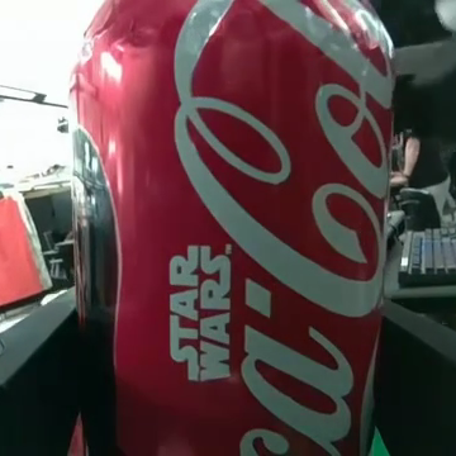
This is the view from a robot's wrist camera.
the can at pixel [236, 228] from gripper fingertips:
0.045 metres
